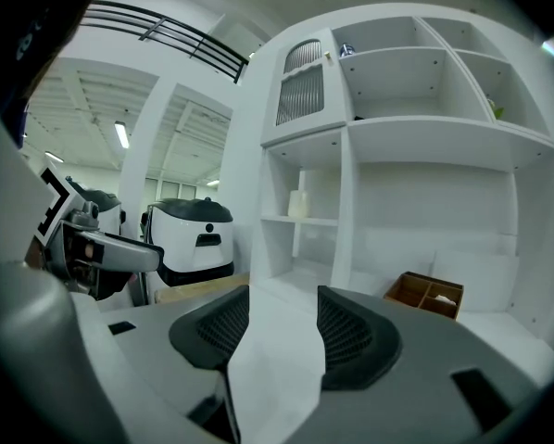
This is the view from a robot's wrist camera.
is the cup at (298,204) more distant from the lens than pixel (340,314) Yes
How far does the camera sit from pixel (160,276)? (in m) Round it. About 0.61 m.
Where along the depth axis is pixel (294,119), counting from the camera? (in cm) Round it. Roughly 38 cm from the viewpoint.
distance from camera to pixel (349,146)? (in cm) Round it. It's roughly 29 cm from the lens.
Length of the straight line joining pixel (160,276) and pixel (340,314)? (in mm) About 888 mm.
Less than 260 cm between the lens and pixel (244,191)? Yes
